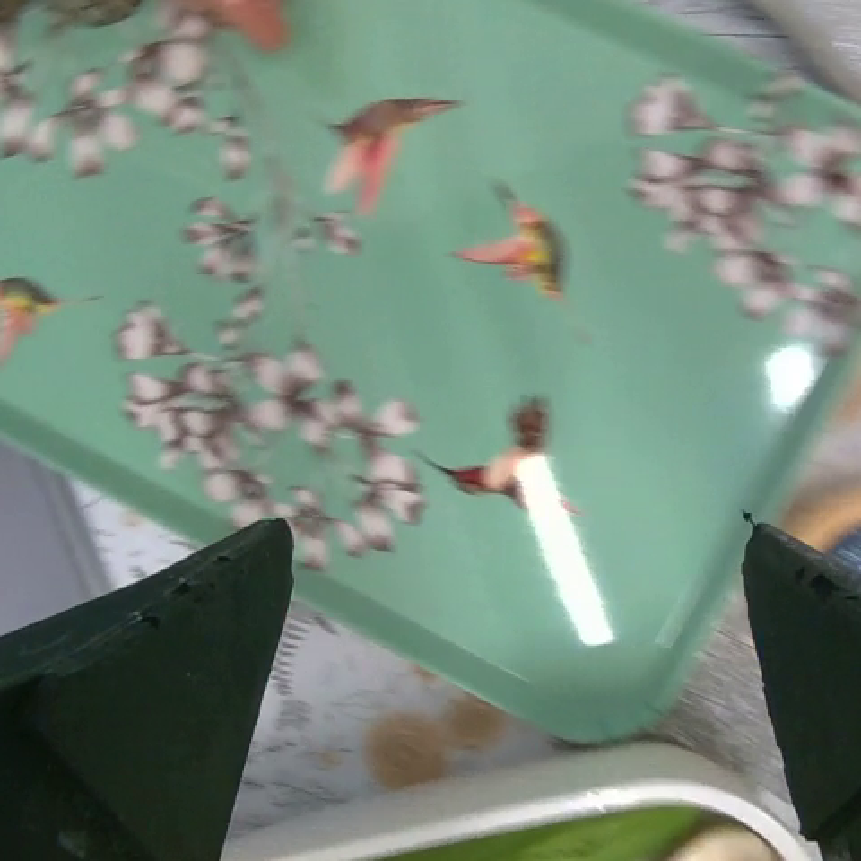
Horizontal alignment with the green bird-patterned tray @ x=478, y=269 requires moving which way, left or right? Tell me briefly. Answer: Left.
Give the depth of the green bird-patterned tray @ x=478, y=269 relative to the camera. Answer in cm. Answer in a sentence. Answer: I'd estimate 35.7 centimetres.
